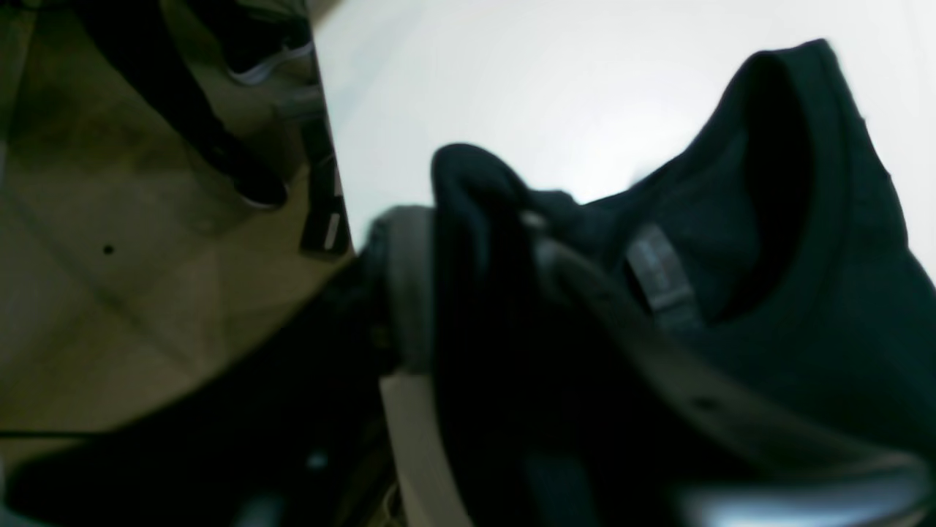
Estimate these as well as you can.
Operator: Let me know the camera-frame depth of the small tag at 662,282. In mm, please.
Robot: 170 mm
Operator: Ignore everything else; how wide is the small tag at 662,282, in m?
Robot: 0.020 m
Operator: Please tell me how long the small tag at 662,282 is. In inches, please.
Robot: 1.8 in
